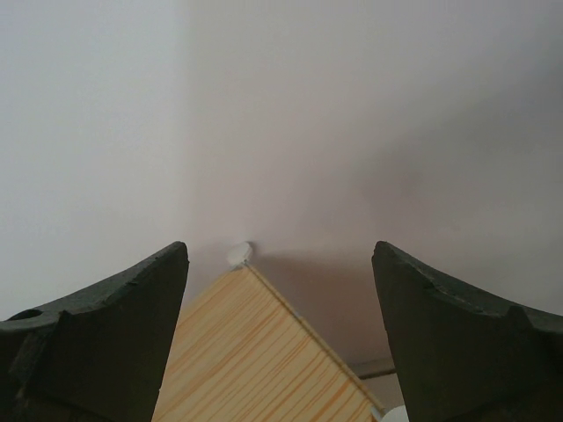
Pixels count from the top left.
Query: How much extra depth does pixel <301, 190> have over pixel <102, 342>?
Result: 33.9 centimeters
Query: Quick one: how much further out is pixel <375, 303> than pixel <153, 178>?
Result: 10.0 centimeters
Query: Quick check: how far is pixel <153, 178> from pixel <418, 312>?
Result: 38.3 centimeters
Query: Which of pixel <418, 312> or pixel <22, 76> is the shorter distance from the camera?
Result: pixel <418, 312>
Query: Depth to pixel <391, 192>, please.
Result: 40.8 centimeters
